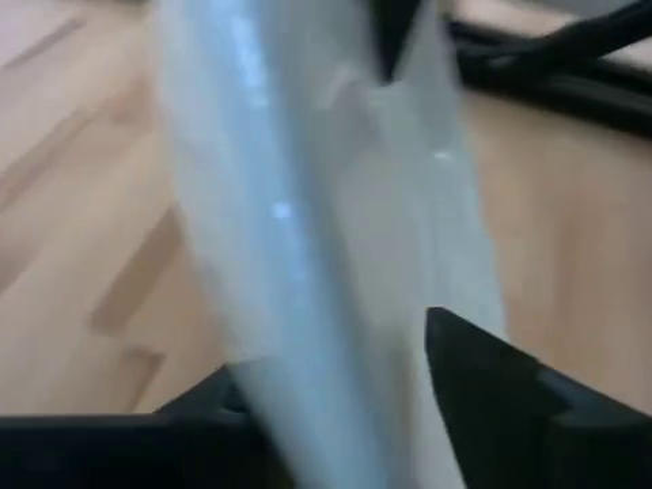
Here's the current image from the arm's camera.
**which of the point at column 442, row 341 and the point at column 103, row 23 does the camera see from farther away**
Between the point at column 442, row 341 and the point at column 103, row 23, the one lying at greater depth is the point at column 103, row 23.

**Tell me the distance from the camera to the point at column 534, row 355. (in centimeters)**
In camera coordinates, the point at column 534, row 355 has a depth of 22.4 centimetres.

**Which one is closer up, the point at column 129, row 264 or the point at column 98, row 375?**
Between the point at column 129, row 264 and the point at column 98, row 375, the one that comes first in depth is the point at column 98, row 375.

